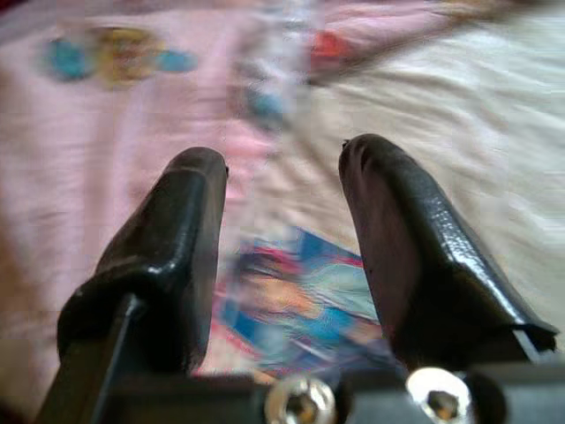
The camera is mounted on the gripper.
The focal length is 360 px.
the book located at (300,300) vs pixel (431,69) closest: The book located at (300,300).
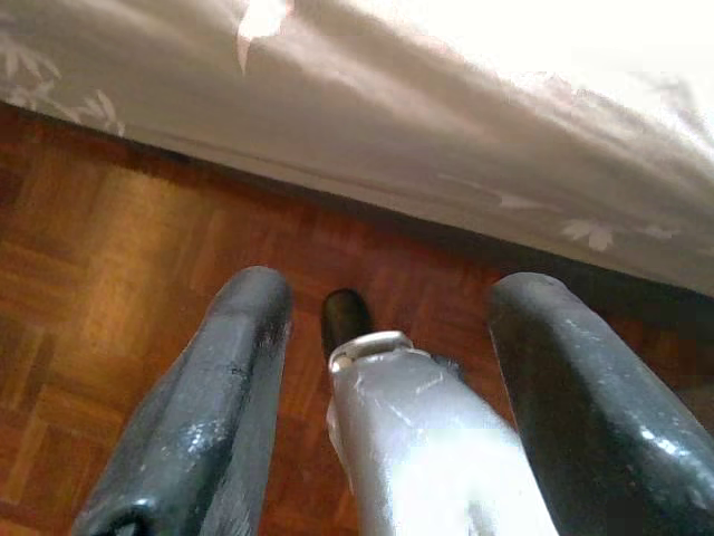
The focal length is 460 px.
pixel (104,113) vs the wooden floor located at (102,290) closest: Pixel (104,113).
